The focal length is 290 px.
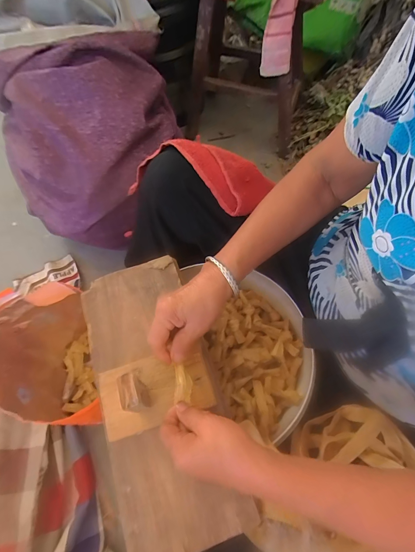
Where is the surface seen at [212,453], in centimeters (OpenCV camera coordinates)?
(0.5, 17.7, 28.5)

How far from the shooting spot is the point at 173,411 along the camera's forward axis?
1.161 feet

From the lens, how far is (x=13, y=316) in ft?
1.775

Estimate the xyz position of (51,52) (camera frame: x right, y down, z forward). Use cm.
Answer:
(-29.7, -42.9, 60.1)

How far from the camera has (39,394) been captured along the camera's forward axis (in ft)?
2.122

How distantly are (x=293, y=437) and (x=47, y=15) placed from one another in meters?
1.017

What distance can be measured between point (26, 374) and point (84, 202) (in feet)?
1.247

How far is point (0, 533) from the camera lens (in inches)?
20.27

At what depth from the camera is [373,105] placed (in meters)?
0.270

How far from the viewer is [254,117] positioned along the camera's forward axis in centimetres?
106.0

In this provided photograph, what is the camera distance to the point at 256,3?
90.2 centimetres

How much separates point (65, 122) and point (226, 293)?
0.488 meters

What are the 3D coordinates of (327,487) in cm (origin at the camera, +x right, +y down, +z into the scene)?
(11.0, 19.3, 25.3)

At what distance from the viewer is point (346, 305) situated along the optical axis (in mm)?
358

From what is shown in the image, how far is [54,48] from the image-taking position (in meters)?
0.601

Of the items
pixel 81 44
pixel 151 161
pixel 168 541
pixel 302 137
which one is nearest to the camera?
pixel 168 541

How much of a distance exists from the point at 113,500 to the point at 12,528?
0.583ft

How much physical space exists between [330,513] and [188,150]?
1.431ft

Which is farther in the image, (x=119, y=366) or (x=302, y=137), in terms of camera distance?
(x=302, y=137)

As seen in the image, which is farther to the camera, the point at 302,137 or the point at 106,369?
the point at 302,137

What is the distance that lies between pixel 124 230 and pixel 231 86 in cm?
54.2

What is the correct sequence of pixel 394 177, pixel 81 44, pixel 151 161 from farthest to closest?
pixel 81 44 → pixel 151 161 → pixel 394 177
